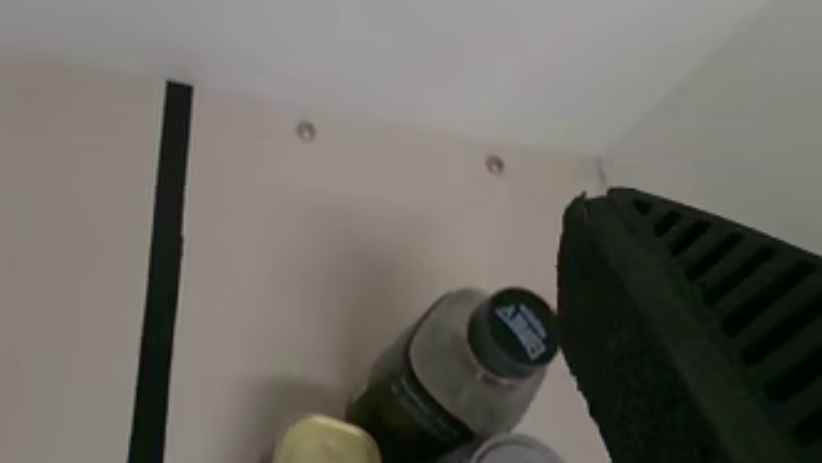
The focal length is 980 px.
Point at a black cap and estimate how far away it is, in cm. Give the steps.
Location: (513, 342)
Edges: (484, 303), (547, 366)
Size in pixels = √((547 - 484)² + (366 - 303)²) = 89 px
Real size ≈ 3.9 cm
Depth = focal length × real size / size in pixels = 980 × 3.9 / 89 = 42.9 cm
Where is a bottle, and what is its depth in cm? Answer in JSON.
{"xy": [459, 380], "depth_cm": 45.8}
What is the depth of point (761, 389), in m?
0.08
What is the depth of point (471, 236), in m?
0.66
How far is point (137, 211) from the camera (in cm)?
59.7
